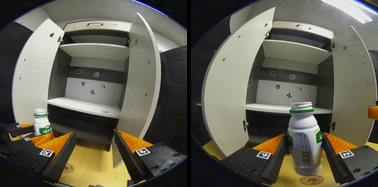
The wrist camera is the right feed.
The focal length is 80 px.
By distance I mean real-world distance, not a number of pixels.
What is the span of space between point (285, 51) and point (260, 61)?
0.21 meters

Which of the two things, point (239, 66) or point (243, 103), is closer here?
point (239, 66)

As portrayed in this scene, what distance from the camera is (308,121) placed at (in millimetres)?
101

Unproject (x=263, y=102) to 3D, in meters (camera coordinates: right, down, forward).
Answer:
(-0.178, 0.079, 0.692)

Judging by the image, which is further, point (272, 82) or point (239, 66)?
point (272, 82)

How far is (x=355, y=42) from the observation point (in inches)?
8.89

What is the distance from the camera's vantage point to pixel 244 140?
314 mm

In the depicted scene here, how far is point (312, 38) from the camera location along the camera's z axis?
53.5cm

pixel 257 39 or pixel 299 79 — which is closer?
pixel 257 39

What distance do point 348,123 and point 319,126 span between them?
0.29 m

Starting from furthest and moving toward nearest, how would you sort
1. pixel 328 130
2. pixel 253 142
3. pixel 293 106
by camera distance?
pixel 328 130
pixel 253 142
pixel 293 106

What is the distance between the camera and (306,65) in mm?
733

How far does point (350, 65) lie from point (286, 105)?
1.911 feet

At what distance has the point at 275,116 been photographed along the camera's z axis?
67.1 cm

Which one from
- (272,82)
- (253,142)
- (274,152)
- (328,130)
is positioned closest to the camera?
(274,152)

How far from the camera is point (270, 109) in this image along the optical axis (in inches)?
15.99

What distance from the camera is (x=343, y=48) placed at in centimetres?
33.8

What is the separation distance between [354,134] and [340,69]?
0.41 meters

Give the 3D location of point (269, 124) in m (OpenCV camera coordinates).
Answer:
(-0.143, 0.293, 0.661)

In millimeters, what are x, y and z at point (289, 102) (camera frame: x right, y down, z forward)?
(42, 90, 708)

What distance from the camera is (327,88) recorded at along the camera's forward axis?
0.53m

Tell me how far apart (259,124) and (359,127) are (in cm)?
70.1

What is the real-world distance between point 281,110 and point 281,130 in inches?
11.46
